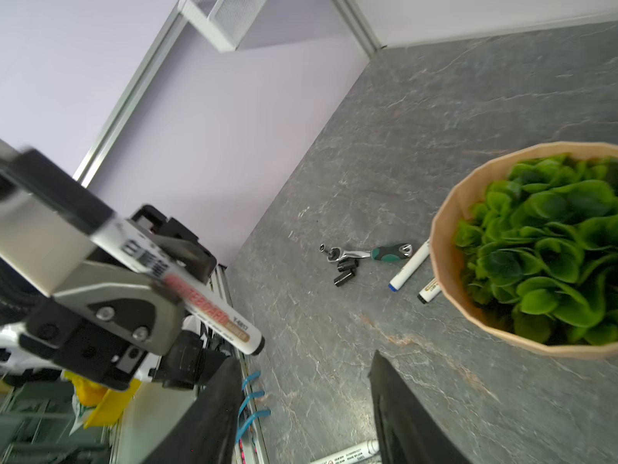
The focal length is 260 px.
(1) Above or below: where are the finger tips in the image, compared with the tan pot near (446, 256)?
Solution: below
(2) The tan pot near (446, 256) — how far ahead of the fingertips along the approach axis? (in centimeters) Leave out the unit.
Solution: 13.1
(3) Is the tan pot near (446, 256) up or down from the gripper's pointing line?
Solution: down
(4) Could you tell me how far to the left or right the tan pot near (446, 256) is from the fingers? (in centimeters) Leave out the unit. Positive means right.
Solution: 12.7
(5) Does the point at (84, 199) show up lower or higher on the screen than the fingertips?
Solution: higher
